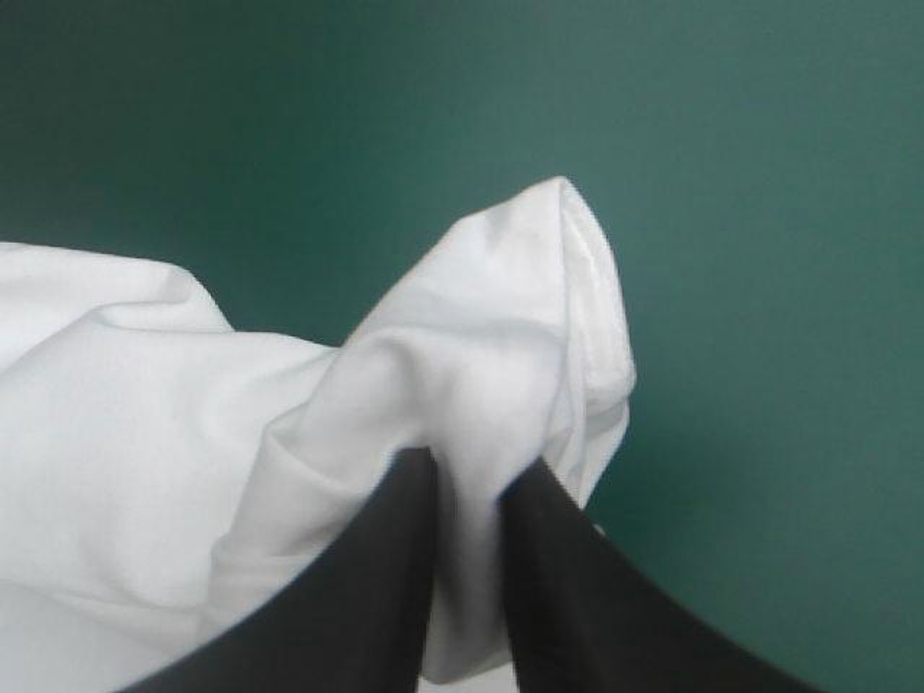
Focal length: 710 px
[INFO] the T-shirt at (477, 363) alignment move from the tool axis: 0.1 centimeters to the right; 2.8 centimeters up
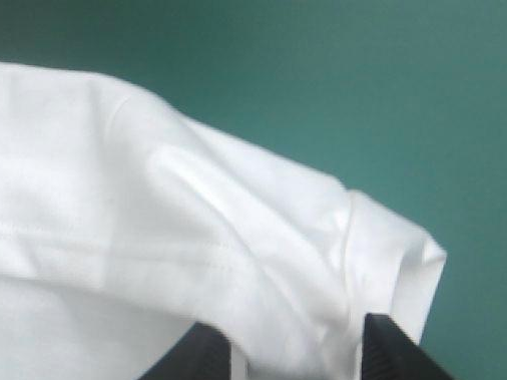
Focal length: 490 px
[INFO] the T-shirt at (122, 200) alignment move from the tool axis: 6.1 centimeters to the left; 1.7 centimeters up
